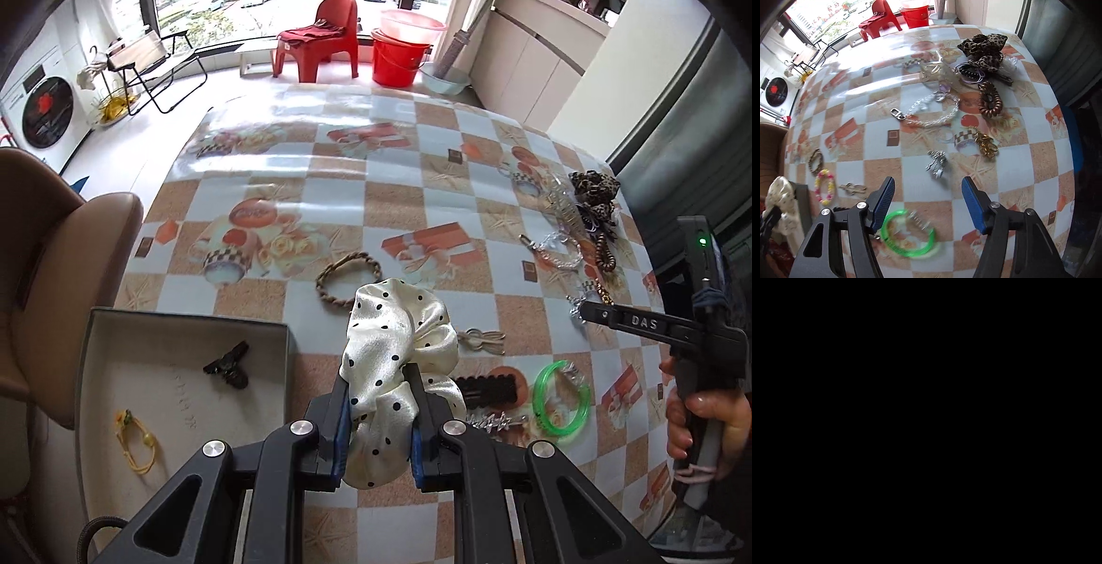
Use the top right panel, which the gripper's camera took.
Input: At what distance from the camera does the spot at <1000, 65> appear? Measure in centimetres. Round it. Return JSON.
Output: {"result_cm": 18}
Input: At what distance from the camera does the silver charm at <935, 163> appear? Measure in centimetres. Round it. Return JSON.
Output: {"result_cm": 18}
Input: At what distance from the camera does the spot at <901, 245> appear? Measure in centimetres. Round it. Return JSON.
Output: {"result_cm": 16}
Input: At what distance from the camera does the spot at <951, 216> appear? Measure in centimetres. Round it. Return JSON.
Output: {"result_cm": 16}
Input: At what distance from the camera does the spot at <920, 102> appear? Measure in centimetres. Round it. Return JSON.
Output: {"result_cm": 20}
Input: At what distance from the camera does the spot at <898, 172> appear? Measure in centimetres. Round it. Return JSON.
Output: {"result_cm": 18}
